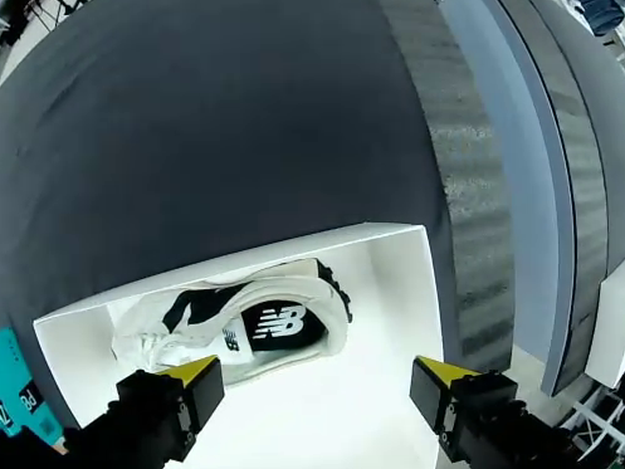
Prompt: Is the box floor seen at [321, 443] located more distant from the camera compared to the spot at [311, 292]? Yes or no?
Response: Yes.

